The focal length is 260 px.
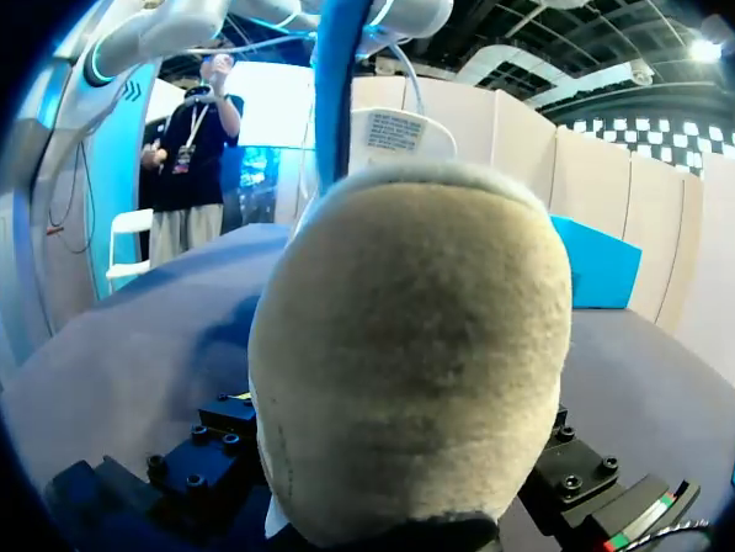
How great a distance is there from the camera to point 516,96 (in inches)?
166.75

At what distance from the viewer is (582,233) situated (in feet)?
0.970

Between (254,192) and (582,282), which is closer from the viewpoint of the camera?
(582,282)

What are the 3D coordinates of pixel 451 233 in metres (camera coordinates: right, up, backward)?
(0.015, 0.008, -0.046)

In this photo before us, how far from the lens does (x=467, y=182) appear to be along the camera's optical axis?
4.9cm

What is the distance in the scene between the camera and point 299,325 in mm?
51

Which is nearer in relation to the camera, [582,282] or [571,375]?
[571,375]

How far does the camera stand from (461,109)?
1522mm

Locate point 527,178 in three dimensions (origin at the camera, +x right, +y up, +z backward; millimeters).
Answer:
(1244, 795, -1661)

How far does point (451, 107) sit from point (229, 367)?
2019mm

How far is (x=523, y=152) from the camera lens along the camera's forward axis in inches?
62.27

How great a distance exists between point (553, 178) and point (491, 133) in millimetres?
797

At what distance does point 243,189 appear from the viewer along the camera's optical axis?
188.1 cm

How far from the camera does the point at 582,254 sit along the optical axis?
0.306m

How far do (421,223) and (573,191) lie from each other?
2.440 m

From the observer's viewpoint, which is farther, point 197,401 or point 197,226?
point 197,226

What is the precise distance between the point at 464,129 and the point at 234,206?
73.28 inches

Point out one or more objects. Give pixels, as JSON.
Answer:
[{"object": "blue strip", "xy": [342, 72]}]
